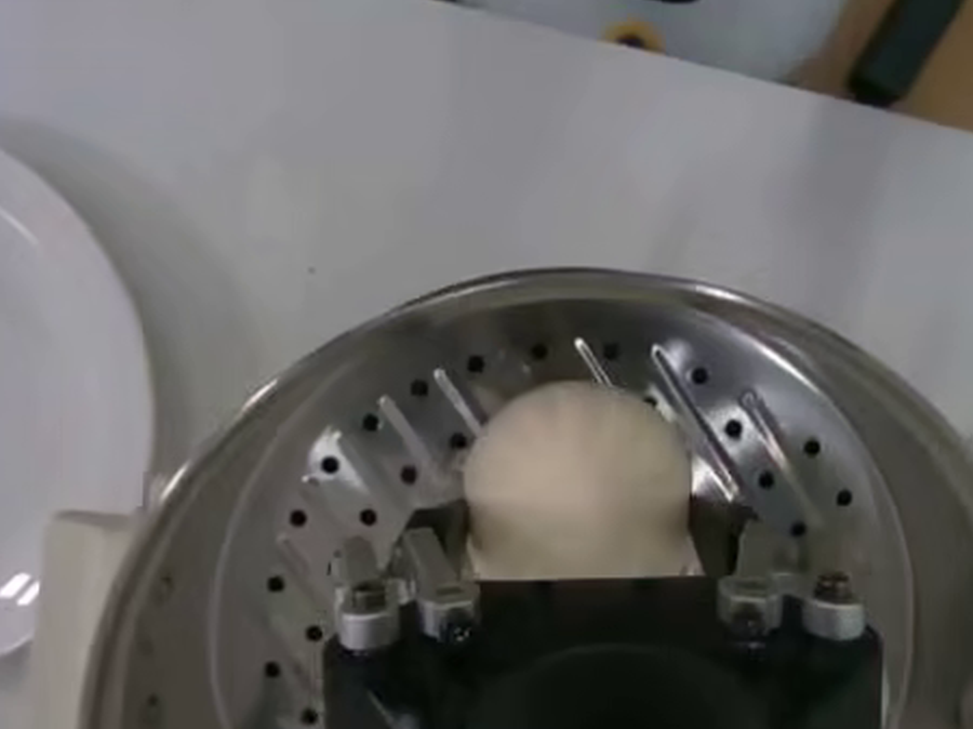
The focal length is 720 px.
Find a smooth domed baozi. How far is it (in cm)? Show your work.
Position in the image: (578, 470)
Edges: (464, 486), (689, 474)
Size in pixels = sqrt((689 - 464)**2 + (486 - 474)**2) = 225 px
Actual size ~ 7.6 cm
Depth = focal length * actual size / size in pixels = 720 * 7.6 / 225 = 24.3 cm
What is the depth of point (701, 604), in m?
0.156
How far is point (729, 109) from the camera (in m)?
0.418
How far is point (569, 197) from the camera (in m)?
0.418
